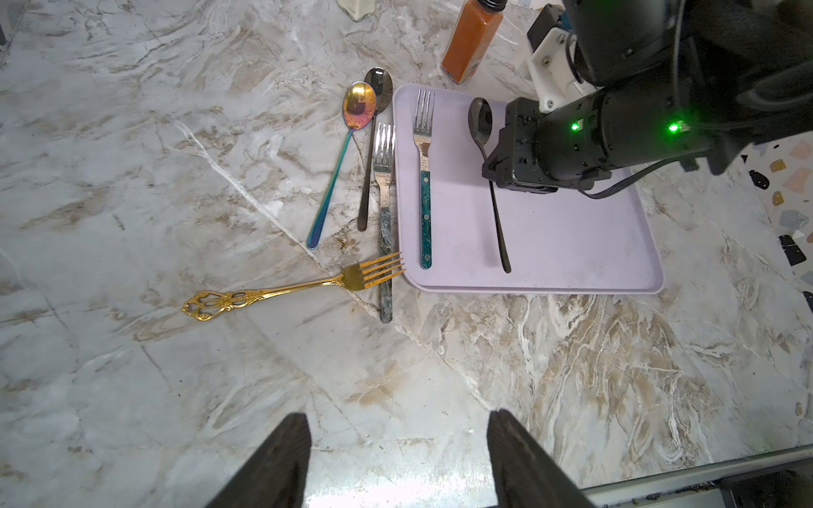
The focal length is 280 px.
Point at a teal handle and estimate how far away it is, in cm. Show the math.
Location: (314, 235)
Edges: (310, 249), (350, 130)
Size in pixels = √((350 - 310)² + (249 - 130)²) = 126 px
Physical size ≈ 14.6 cm
Depth = focal length · physical size / size in pixels = 280 · 14.6 / 126 = 32.4 cm
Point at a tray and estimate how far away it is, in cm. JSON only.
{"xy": [580, 244], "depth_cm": 38.5}
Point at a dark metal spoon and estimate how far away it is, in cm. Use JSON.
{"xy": [481, 120], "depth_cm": 35.4}
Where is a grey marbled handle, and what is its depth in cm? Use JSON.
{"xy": [385, 240], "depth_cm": 31.0}
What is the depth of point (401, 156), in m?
0.351
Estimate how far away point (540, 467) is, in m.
0.067
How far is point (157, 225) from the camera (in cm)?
26.6
